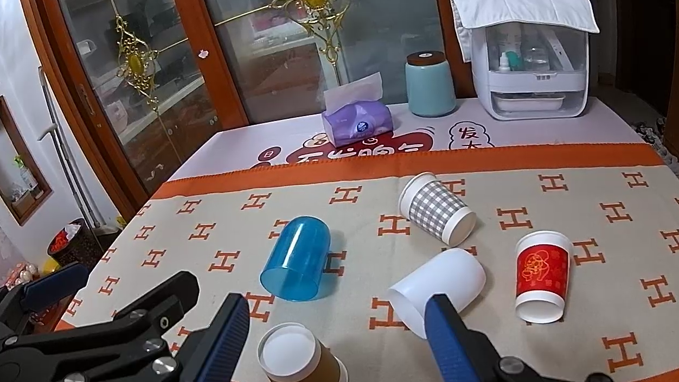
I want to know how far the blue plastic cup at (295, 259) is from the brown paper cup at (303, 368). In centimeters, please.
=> 15.7 centimeters
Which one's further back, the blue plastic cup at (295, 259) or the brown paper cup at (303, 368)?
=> the blue plastic cup
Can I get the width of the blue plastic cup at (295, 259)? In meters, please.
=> 0.069 meters
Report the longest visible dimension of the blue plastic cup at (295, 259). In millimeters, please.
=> 113 millimeters
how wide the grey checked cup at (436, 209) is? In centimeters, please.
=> 6.0 centimeters
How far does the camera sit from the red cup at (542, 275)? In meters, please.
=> 0.276 meters
